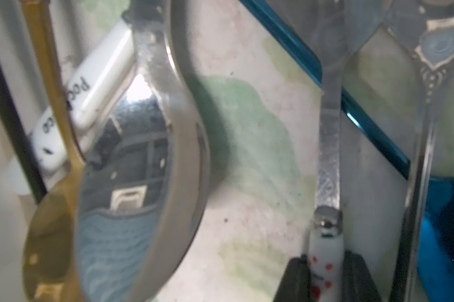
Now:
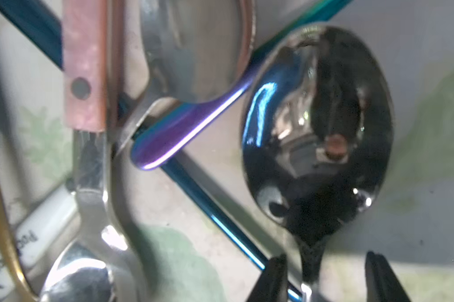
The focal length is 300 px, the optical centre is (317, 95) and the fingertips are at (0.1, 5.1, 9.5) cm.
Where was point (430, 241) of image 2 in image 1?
out of view
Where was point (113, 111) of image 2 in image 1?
out of view
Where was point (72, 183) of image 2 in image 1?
[129, 14]
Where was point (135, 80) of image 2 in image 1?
out of view
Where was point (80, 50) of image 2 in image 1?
out of view
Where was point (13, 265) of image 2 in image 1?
[63, 122]
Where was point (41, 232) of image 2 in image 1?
[94, 79]
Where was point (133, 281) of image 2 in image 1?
[191, 119]
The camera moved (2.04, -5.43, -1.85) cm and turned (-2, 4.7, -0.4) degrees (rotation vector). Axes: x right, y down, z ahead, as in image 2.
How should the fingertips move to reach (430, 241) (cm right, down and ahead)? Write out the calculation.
Same point in image 1: out of view, so can't triangulate
Depth by eye ≈ 9.9 cm
Right of the camera ≈ 3.7 cm
Down from the camera ≈ 4.5 cm
Offset = (right, down, depth) - fingertips = (3.7, 4.5, 9.9) - (0.1, 5.1, 9.5) = (3.6, -0.6, 0.4) cm
Between the fingers? maybe
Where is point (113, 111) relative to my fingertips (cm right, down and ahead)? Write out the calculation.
Same point in image 1: out of view, so can't triangulate
Depth by eye ≈ 9.7 cm
Right of the camera = (x - centre x) * depth / focal length = (113 - 317) * 9.7 / 300 = -6.6 cm
Down from the camera = (y - centre y) * depth / focal length = (111 - 95) * 9.7 / 300 = 0.5 cm
Offset = (right, down, depth) - fingertips = (-6.6, 0.5, 9.7) - (0.1, 5.1, 9.5) = (-6.7, -4.6, 0.2) cm
Between the fingers? no
